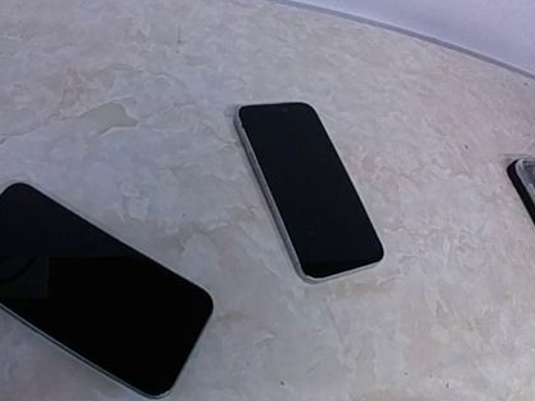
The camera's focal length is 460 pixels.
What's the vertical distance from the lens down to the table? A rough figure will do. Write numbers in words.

Twenty-five centimetres

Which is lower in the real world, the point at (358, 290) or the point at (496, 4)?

The point at (358, 290)

